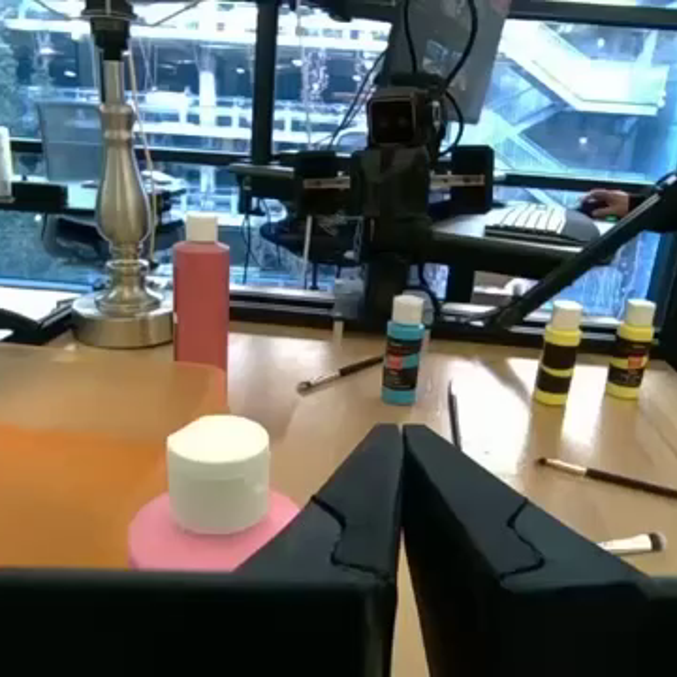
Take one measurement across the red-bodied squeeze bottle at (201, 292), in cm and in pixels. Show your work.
Real size ≈ 4.4 cm
Edge pixels: (175, 292), (228, 292)
Size in pixels = 228 - 175 = 53 px
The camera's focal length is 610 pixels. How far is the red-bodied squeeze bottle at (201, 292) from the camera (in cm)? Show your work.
Depth = focal length * real size / size in pixels = 610 * 4.4 / 53 = 50.6 cm
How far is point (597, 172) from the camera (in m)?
3.273
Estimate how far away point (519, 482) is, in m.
0.457
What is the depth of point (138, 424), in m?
0.482
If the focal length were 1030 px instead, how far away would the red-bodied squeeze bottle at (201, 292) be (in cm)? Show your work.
Depth = focal length * real size / size in pixels = 1030 * 4.4 / 53 = 85.5 cm
